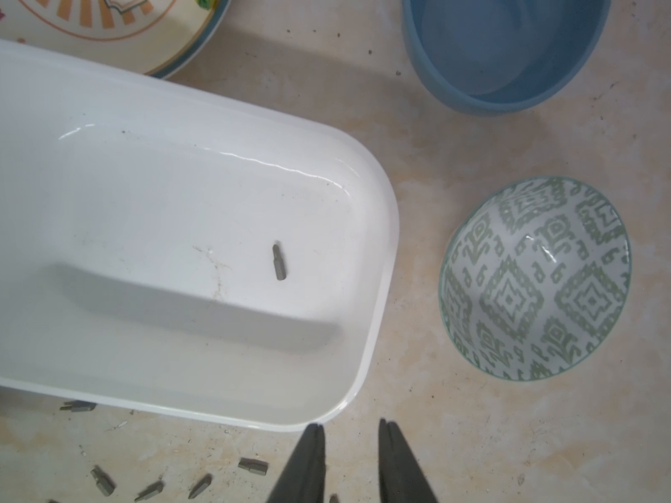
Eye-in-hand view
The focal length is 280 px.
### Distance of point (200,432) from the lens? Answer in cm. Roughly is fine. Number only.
24

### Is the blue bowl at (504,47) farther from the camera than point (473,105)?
yes

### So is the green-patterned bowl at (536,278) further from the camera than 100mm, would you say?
yes

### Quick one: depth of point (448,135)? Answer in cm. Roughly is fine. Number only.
20

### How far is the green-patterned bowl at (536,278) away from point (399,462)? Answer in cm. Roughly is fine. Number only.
19

